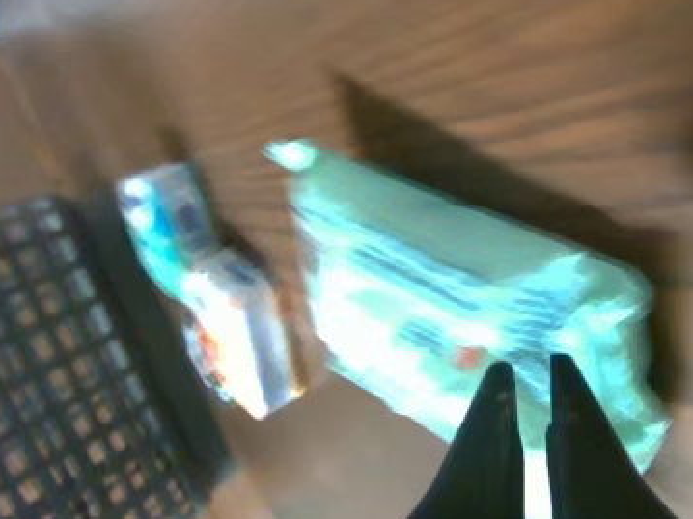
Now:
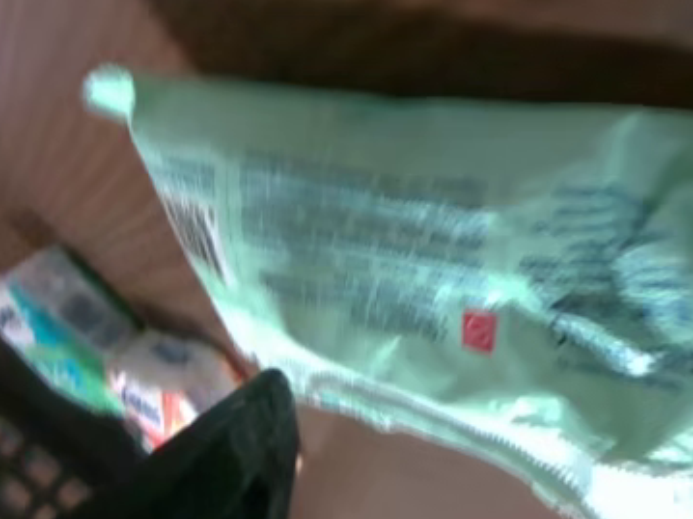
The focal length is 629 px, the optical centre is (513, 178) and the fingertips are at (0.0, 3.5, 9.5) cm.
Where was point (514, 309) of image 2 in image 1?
[487, 351]
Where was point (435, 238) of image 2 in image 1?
[452, 299]
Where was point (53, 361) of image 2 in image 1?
[157, 246]
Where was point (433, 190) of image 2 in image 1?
[458, 268]
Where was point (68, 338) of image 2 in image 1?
[172, 233]
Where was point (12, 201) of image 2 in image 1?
[168, 120]
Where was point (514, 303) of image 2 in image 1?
[488, 348]
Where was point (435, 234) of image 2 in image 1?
[453, 296]
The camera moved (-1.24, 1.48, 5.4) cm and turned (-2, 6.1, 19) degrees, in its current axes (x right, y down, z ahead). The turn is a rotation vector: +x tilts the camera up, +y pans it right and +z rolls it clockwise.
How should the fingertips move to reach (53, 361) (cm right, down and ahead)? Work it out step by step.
In image 1: (157, 246)
Lens distortion: small
With the camera's turn undone = (157, 246) rotated by (2, -6.1, -19) degrees = (108, 358)
Parallax in x = 108 − 53 = 55 px
Pixels from centre = 108 − 513 = -405 px
Depth = (focal length × move right − pixels from centre × move ahead) / parallax = (629 × (-1.24) − (-405) × 5.4) / 55 = (-779.96 − (-2187)) / 55 = 1407.04 / 55 = 25.6 cm
Right of the camera ≈ -19.0 cm
Down from the camera ≈ 7.6 cm
Offset = (right, down, depth) − fingertips = (-19.0, 7.6, 25.6) − (0.0, 3.5, 9.5) = (-19.0, 4.1, 16.1) cm
Between the fingers? no
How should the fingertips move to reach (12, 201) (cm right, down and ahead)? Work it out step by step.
In image 1: (168, 120)
Lens distortion: small
With the camera's turn undone = (168, 120) rotated by (2, -6.1, -19) degrees = (72, 229)
Parallax in x = 72 − 12 = 60 px
Pixels from centre = 72 − 513 = -441 px
Depth = (focal length × move right − pixels from centre × move ahead) / parallax = (629 × (-1.24) − (-441) × 5.4) / 60 = (-779.96 − (-2381.4)) / 60 = 1601.44 / 60 = 26.7 cm
Right of the camera ≈ -21.6 cm
Down from the camera ≈ 1.0 cm
Offset = (right, down, depth) − fingertips = (-21.6, 1.0, 26.7) − (0.0, 3.5, 9.5) = (-21.6, -2.5, 17.2) cm
Between the fingers? no
